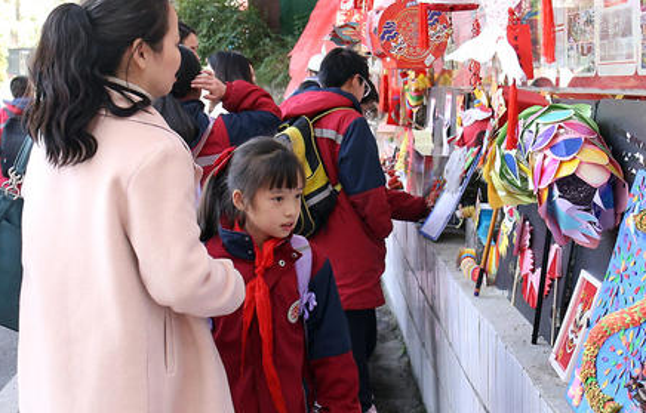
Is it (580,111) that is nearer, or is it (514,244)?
(580,111)

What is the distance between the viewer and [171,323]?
220 cm

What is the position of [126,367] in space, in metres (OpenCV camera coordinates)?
(-0.44, 0.36, 2.09)

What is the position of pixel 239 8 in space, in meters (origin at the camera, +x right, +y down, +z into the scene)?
(-1.48, -3.52, 16.60)

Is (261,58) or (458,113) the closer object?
(458,113)

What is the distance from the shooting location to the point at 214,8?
16.7m

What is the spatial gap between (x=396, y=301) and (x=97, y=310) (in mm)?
4462

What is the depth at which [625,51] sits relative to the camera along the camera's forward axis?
8.09ft

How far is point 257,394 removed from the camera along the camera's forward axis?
2598mm

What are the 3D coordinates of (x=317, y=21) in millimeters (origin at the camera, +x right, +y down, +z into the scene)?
(-54, -2021, 10156)

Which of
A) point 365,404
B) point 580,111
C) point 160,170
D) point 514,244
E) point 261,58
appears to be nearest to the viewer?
point 160,170

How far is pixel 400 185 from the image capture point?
5414 mm

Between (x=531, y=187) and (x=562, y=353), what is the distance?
1.50 feet

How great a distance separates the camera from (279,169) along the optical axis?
2.62m

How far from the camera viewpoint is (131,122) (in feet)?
6.88

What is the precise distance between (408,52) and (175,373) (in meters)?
2.93

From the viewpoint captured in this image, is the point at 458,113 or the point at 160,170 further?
the point at 458,113

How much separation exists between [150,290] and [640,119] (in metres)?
1.22

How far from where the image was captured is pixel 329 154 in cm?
409

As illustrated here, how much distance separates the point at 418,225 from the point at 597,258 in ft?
8.24

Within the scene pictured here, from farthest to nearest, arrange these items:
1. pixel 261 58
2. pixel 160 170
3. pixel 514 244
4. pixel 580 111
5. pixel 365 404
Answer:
pixel 261 58 > pixel 365 404 > pixel 514 244 > pixel 580 111 > pixel 160 170

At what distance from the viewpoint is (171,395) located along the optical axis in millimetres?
2200

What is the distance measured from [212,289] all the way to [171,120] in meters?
1.73
